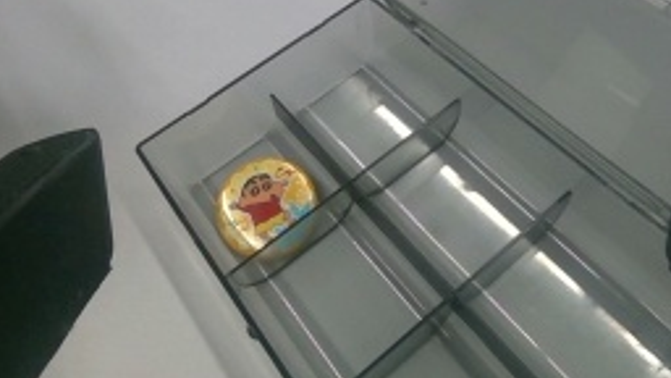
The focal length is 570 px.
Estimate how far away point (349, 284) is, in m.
0.23
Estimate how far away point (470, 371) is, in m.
0.20
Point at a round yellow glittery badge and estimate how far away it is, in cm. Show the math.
Pixel: (268, 198)
Endpoints: (219, 228), (302, 173)
Span in pixels = √((302 - 219)² + (228 - 173)²) = 100 px
True span ≈ 4.2 cm
Depth = focal length × true span / span in pixels = 570 × 4.2 / 100 = 23.9 cm
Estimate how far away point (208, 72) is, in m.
0.31
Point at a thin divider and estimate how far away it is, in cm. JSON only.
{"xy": [376, 177], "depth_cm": 23.7}
